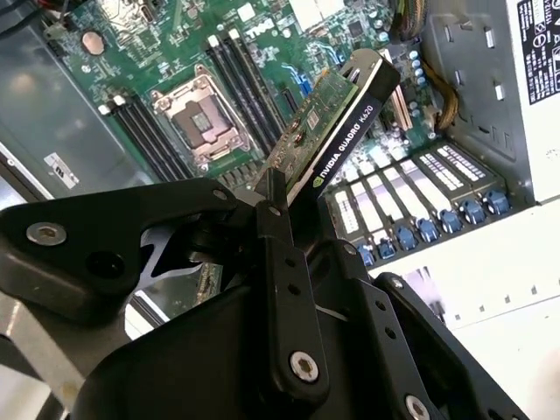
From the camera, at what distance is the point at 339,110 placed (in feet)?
0.448

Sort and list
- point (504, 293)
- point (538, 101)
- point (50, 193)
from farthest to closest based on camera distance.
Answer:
point (504, 293)
point (50, 193)
point (538, 101)

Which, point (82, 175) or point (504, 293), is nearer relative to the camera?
point (82, 175)

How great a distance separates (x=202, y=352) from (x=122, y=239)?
0.101ft

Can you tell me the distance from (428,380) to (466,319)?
565mm

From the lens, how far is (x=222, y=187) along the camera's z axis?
113 mm

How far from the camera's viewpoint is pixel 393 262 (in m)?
0.288

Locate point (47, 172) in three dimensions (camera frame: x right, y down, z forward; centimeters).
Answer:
(-18.0, -2.8, 26.7)

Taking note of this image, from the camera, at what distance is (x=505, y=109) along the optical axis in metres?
0.252

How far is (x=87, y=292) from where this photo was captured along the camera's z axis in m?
0.063

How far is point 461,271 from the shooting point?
0.512 m

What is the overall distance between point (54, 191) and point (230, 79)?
193mm

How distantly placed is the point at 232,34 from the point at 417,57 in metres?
0.182

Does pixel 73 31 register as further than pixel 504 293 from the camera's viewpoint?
No

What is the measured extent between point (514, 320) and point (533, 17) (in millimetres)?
531

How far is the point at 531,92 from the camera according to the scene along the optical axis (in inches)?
8.83

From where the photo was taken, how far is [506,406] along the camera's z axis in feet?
0.257

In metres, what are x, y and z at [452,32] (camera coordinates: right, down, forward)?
(0.140, -0.142, 0.276)

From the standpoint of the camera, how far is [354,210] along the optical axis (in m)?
0.362

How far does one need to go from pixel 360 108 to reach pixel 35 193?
24.1 cm

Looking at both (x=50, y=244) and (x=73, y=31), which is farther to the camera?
(x=73, y=31)

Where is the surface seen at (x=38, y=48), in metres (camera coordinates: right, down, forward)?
(-0.225, -0.150, 0.320)

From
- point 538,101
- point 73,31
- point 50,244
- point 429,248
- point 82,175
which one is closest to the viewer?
point 50,244
